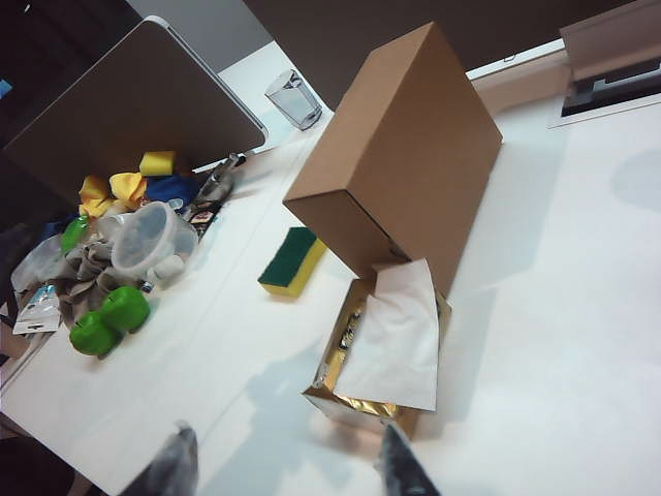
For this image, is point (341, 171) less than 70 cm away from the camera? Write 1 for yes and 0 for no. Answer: 1
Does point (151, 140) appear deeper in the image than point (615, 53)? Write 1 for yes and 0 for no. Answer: 1
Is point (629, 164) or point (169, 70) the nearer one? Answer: Point (629, 164).
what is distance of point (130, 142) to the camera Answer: 121.3 cm.
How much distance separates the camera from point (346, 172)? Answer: 40.4 cm.
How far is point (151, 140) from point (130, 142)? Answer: 8.1 cm.
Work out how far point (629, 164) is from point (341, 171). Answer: 27.9 cm.
